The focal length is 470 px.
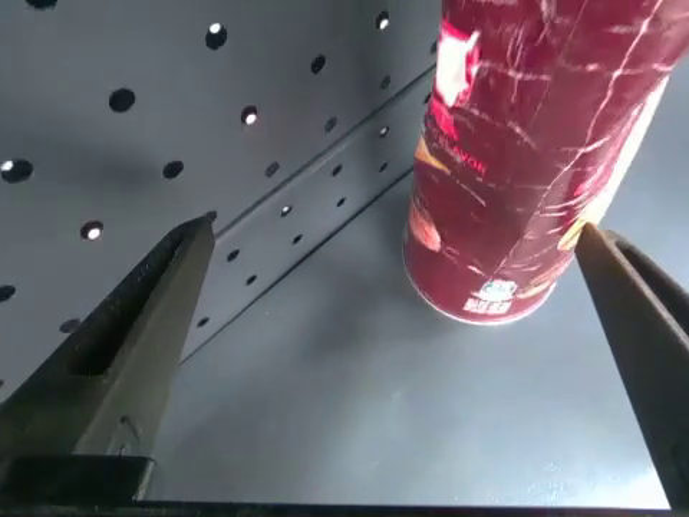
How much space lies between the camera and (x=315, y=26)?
0.416 ft

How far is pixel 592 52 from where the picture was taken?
0.284 feet

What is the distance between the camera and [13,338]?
0.13 metres

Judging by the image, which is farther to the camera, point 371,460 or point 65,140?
point 371,460

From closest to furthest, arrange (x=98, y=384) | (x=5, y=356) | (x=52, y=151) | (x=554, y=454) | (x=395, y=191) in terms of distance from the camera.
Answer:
1. (x=98, y=384)
2. (x=52, y=151)
3. (x=5, y=356)
4. (x=554, y=454)
5. (x=395, y=191)

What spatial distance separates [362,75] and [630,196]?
0.493 feet

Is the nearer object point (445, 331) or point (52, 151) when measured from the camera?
point (52, 151)

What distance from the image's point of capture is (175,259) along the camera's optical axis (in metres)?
0.10

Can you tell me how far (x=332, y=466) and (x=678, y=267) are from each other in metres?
0.17

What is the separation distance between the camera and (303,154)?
0.16m

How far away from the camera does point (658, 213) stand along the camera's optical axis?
0.22 metres

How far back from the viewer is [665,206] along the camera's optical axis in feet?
0.72

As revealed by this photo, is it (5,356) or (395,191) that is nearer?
(5,356)

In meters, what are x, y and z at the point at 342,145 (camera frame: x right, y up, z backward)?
(-0.001, 0.040, -0.172)

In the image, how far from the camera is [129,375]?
0.08 m

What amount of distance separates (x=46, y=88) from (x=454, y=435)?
6.54 inches

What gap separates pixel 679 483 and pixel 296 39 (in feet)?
0.42

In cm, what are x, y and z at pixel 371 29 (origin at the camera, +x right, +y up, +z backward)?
(0.8, 6.8, -14.2)

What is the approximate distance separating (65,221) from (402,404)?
132mm

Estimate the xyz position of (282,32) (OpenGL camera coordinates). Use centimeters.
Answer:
(-1.6, 5.7, -12.0)

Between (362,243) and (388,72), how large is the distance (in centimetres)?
7.8

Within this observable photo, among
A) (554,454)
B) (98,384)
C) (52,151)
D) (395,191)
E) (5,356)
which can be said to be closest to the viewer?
(98,384)

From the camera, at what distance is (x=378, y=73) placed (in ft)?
0.52
